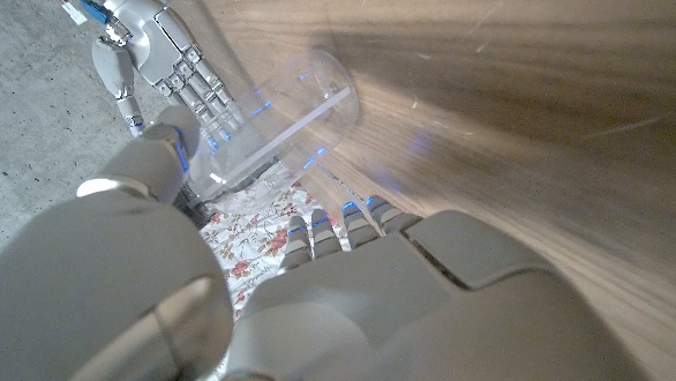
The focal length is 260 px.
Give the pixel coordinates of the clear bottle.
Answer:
(285, 116)

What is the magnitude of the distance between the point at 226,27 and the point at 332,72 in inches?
10.52

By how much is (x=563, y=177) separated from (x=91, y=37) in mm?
918

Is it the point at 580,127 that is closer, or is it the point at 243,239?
the point at 580,127

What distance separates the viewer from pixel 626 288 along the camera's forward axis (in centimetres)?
10.1

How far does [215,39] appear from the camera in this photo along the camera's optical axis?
0.435 meters

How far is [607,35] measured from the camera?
2.49 inches

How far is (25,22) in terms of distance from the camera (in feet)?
1.727

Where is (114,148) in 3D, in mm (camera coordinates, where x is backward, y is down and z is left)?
(-725, -116, 668)

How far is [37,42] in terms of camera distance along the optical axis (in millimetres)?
549

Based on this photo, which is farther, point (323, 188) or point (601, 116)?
point (323, 188)

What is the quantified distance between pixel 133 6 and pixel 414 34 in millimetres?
379

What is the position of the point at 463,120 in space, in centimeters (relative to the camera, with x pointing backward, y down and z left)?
(-11.2, -2.7, -5.2)

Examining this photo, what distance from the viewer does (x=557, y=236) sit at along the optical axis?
0.363ft

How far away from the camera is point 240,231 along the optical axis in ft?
2.516

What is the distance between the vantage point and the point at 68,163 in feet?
2.219

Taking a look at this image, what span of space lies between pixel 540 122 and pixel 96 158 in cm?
99.6

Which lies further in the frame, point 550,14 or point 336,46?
point 336,46
